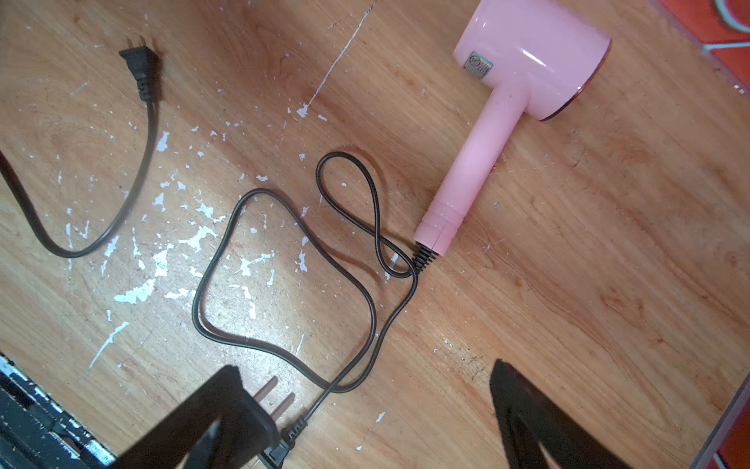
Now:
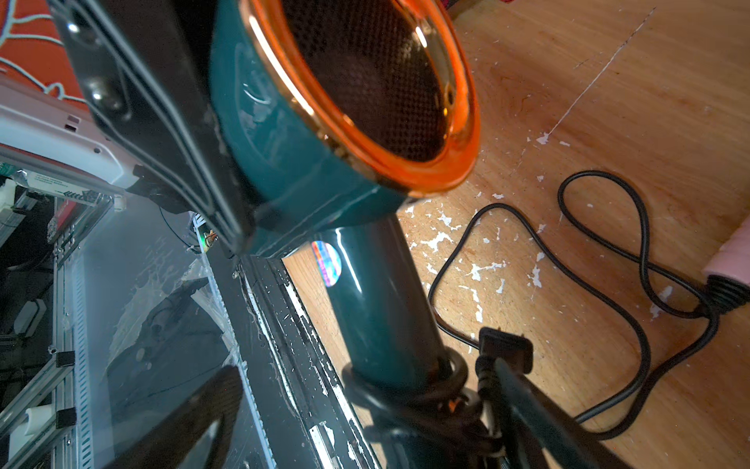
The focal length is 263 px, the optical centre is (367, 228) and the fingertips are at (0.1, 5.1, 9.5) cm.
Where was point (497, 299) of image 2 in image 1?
[269, 292]
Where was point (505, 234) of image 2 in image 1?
[272, 221]
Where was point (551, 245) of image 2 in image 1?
[314, 228]
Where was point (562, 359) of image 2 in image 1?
[325, 333]
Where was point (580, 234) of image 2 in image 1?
[337, 214]
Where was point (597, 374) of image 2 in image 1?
[350, 337]
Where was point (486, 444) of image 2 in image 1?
out of view
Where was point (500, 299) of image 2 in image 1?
[272, 291]
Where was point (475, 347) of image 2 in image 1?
[251, 348]
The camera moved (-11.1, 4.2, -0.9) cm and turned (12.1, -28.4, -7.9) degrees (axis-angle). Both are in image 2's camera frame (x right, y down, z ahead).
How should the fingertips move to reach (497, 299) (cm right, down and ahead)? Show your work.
Same point in image 1: (269, 292)
Lens distortion: small
With the camera's turn undone = (269, 292) rotated by (-12.1, 28.4, 7.9) degrees = (390, 344)
Parallax in x = 390 - 497 = -107 px
Pixels from centre = 390 - 367 = 23 px
Depth = (focal length · move right - pixels from centre · move ahead) / parallax = (263 · (-11.1) - 23 · (-0.9)) / (-107) = (-2919.3 - (-20.7)) / (-107) = -2898.6 / (-107) = 27.1 cm
Right of the camera ≈ 13.5 cm
Down from the camera ≈ 6.9 cm
Offset = (right, down, depth) - fingertips = (13.5, 6.9, 27.1) - (0.1, 5.1, 9.5) = (13.4, 1.8, 17.6) cm
Between the fingers? no
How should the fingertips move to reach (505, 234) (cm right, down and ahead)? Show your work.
Same point in image 1: (272, 221)
Lens distortion: small
With the camera's turn undone = (272, 221) rotated by (-12.1, 28.4, 7.9) degrees = (404, 273)
Parallax in x = 404 - 505 = -101 px
Pixels from centre = 404 - 367 = 37 px
Depth = (focal length · move right - pixels from centre · move ahead) / parallax = (263 · (-11.1) - 37 · (-0.9)) / (-101) = (-2919.3 - (-33.3)) / (-101) = -2886 / (-101) = 28.6 cm
Right of the camera = (x - centre x) · depth / focal length = (505 - 367) · 28.6 / 263 = 15.0 cm
Down from the camera = (y - centre y) · depth / focal length = (234 - 228) · 28.6 / 263 = 0.7 cm
Offset = (right, down, depth) - fingertips = (15.0, 0.7, 28.6) - (0.1, 5.1, 9.5) = (14.9, -4.4, 19.1) cm
Between the fingers? no
